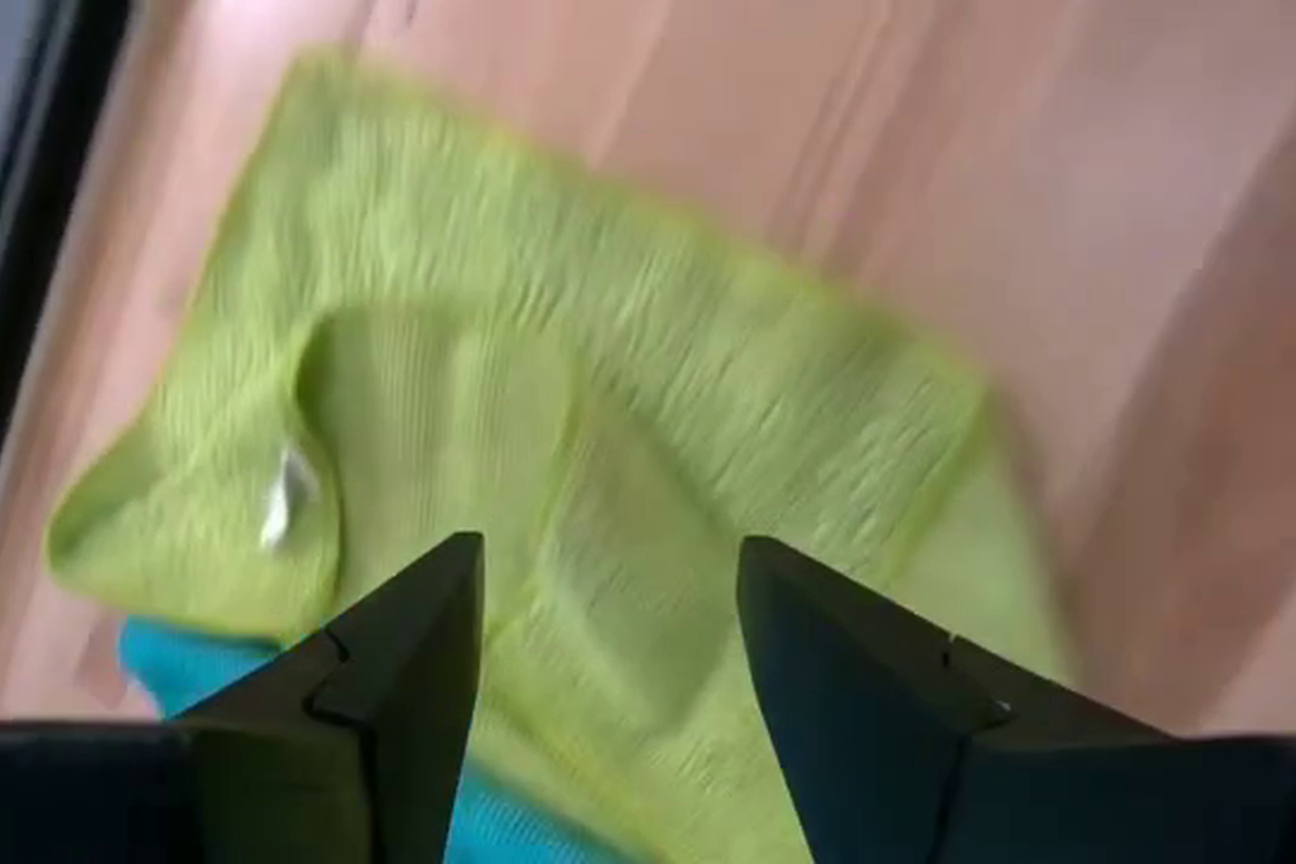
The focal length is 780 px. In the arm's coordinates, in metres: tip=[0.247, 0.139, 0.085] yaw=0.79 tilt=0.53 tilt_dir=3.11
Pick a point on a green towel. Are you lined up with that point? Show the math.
Green towel: at (493, 351)
Where the gripper would land: (736, 523)
Gap right in the picture ≈ -0.067 m
Gap up in the picture ≈ 0.048 m
Picture right, in the arm's axes = (cos(yaw), sin(yaw)) = (cos(0.79), sin(0.79)) = (0.704, 0.710)
Picture up, in the arm's axes = (-sin(yaw), cos(yaw)) = (-0.710, 0.704)
Move = gap right × picture right + gap up × picture up = -0.067 × (0.704, 0.710) + 0.048 × (-0.710, 0.704) = (-0.081, -0.014) m
Target = tip + move = (0.247, 0.139) + (-0.081, -0.014) = (0.166, 0.125) m
Distance to move = √((-0.081)² + (-0.014)²) = 0.082 m
Lined up (within 0.02 m)? 0.082 ≥ 0.02, so no
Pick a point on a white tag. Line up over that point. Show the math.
White tag: at (296, 488)
Where the gripper would land: (736, 523)
Gap right in the picture ≈ -0.138 m
Gap up in the picture ≈ 0.008 m
Picture right, in the arm's axes = (cos(yaw), sin(yaw)) = (cos(0.79), sin(0.79)) = (0.704, 0.710)
Picture up, in the arm's axes = (-sin(yaw), cos(yaw)) = (-0.710, 0.704)
Move = gap right × picture right + gap up × picture up = -0.138 × (0.704, 0.710) + 0.008 × (-0.710, 0.704) = (-0.103, -0.092) m
Target = tip + move = (0.247, 0.139) + (-0.103, -0.092) = (0.144, 0.047) m
Distance to move = √((-0.103)² + (-0.092)²) = 0.138 m
Lined up already (within 0.02 m)? 0.138 ≥ 0.02, so no
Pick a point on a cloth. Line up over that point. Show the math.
Cloth: at (183, 663)
Where the gripper would land: (736, 523)
Gap right in the picture ≈ -0.189 m
Gap up in the picture ≈ -0.054 m
Picture right, in the arm's axes = (cos(yaw), sin(yaw)) = (cos(0.79), sin(0.79)) = (0.704, 0.710)
Picture up, in the arm's axes = (-sin(yaw), cos(yaw)) = (-0.710, 0.704)
Move = gap right × picture right + gap up × picture up = -0.189 × (0.704, 0.710) + (-0.054) × (-0.710, 0.704) = (-0.095, -0.172) m
Target = tip + move = (0.247, 0.139) + (-0.095, -0.172) = (0.152, -0.033) m
Distance to move = √((-0.095)² + (-0.172)²) = 0.196 m
Lined up already (within 0.02 m)? 0.196 ≥ 0.02, so no
